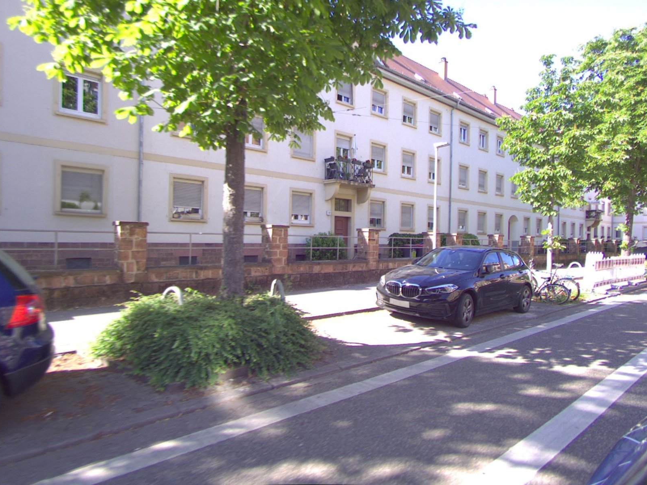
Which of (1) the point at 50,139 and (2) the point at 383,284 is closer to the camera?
(2) the point at 383,284

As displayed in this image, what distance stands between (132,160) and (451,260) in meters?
11.0

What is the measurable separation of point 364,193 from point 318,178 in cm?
280

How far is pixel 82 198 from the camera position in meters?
13.0

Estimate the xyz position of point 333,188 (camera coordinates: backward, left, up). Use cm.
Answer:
(-1905, -44, 244)

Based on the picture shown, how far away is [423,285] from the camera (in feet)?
23.7

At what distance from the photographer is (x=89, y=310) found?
7.12 metres

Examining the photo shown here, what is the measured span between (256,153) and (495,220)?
21.5m

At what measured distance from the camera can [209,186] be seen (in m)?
15.5

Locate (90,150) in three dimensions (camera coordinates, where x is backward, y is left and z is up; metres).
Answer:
(-12.69, 7.49, 2.84)

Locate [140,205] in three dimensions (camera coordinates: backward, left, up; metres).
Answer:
(-13.66, 6.30, 1.23)

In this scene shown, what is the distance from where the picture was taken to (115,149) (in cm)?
1319

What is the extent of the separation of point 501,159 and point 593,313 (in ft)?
82.1

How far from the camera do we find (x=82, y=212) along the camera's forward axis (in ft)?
41.8

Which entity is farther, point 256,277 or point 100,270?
point 256,277

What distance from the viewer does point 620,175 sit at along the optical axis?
1716cm

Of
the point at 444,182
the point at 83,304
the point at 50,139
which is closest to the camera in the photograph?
the point at 83,304

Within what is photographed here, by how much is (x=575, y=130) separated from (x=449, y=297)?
664cm

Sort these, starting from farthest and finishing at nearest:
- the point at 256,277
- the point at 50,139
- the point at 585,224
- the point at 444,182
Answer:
the point at 585,224, the point at 444,182, the point at 50,139, the point at 256,277

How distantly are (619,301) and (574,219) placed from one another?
120 feet

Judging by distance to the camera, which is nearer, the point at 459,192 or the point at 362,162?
the point at 362,162

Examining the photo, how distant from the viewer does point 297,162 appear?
18.3 meters

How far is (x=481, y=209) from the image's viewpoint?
29.5 meters
